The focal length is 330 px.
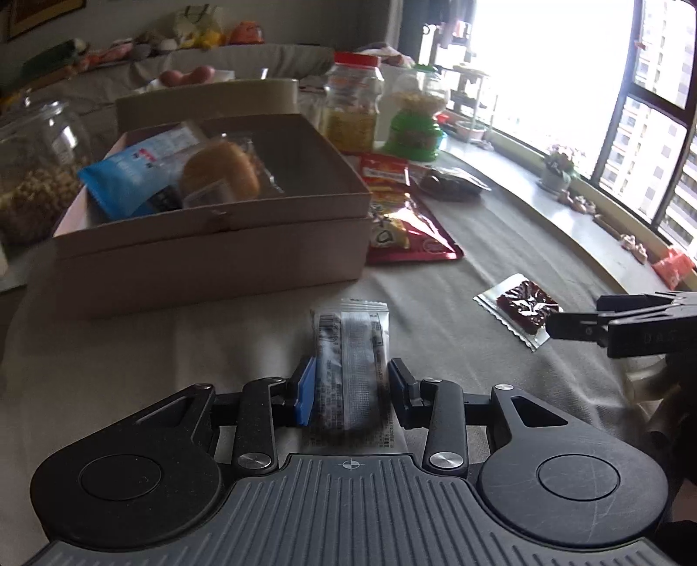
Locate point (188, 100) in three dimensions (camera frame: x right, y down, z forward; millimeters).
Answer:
(-181, -211, 289)

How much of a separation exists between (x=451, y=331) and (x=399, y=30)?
211.0 cm

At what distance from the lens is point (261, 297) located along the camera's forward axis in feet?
0.663

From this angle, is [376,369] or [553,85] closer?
[376,369]

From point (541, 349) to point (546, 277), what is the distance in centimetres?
10.2

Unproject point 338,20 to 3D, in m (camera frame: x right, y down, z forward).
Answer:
(-0.078, -1.847, 1.684)

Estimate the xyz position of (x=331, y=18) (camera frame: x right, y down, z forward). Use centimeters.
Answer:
(-12.2, -184.8, 165.9)

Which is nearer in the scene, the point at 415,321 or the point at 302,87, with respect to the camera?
the point at 415,321

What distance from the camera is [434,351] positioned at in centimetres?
18.7

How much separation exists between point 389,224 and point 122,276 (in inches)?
7.89

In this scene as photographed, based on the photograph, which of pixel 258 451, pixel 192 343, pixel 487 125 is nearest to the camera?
pixel 258 451

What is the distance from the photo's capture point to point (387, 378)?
0.137 meters

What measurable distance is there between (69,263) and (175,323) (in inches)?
3.06

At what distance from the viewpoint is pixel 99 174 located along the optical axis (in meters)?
0.174

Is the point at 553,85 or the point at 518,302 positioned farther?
the point at 553,85

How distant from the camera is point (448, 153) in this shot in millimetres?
505

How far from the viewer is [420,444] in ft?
0.435

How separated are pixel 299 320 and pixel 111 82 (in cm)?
209.5

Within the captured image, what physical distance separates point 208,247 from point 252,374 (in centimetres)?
7.4

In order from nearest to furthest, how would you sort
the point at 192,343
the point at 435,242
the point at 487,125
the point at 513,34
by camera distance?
1. the point at 192,343
2. the point at 435,242
3. the point at 513,34
4. the point at 487,125

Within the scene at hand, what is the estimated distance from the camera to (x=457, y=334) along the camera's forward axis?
0.199 meters

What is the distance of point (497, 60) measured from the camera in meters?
2.337

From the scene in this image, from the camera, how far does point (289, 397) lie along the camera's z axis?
0.097 meters
